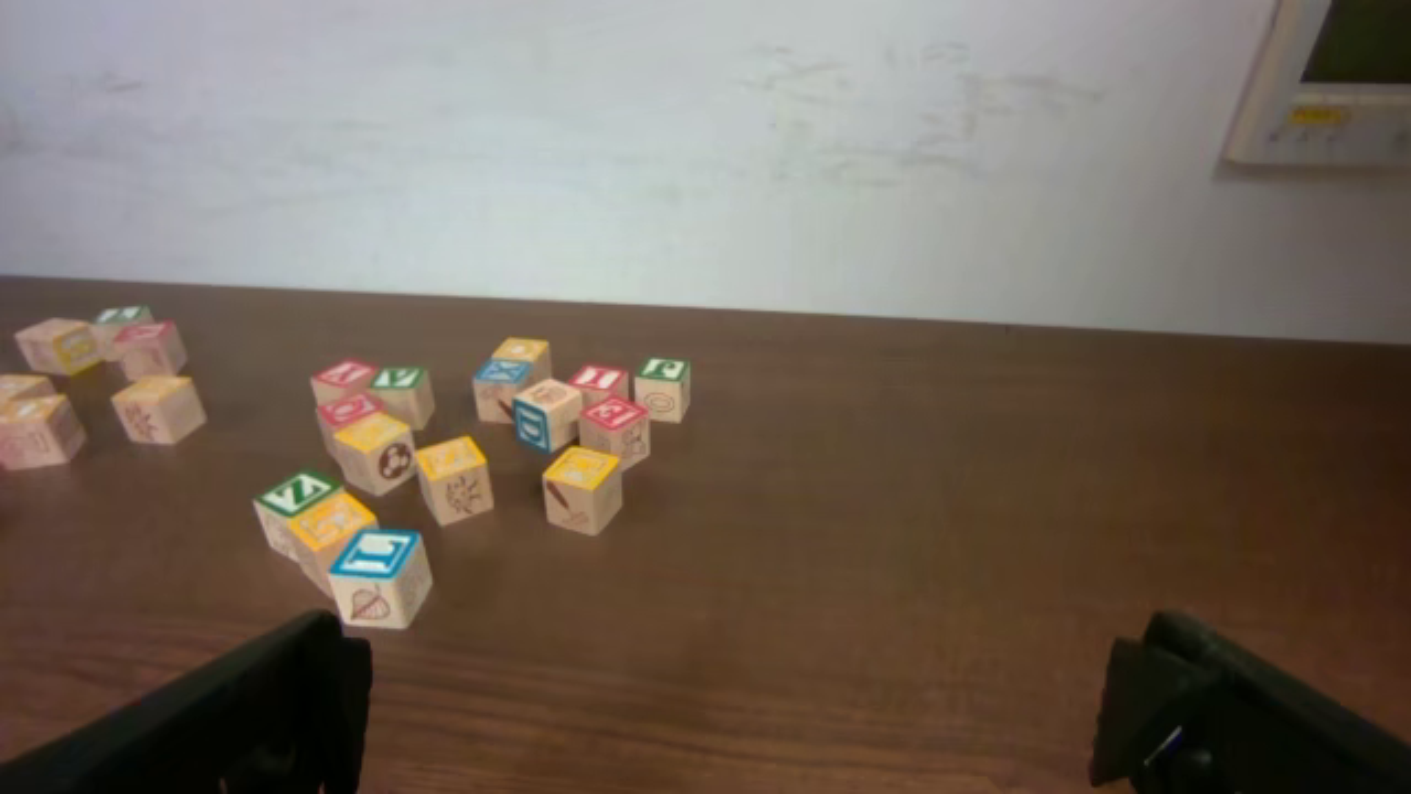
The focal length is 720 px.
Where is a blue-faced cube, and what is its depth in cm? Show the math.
Position in the image: (380, 574)
Opposite edges: (329, 578), (431, 578)
Span in pixels = 431 - 329 = 102 px
Actual span: about 4.3 cm
Distance from the camera = focal length * actual span / span in pixels = 720 * 4.3 / 102 = 30.4 cm
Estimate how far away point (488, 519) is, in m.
0.378
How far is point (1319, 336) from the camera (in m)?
0.593
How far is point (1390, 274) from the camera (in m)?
0.562
